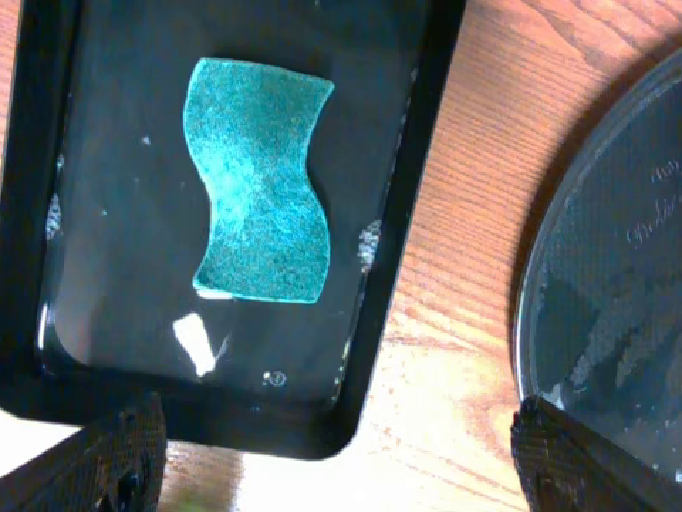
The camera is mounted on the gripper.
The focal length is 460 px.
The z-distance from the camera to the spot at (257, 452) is 23.8 cm.
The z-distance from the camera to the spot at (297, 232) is 23.3 cm.
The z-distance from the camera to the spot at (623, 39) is 26.4 cm.
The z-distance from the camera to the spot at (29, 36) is 19.8 cm.
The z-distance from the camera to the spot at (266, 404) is 27.5 cm.
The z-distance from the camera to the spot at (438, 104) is 22.0 cm.
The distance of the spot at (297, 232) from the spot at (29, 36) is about 14.5 cm.
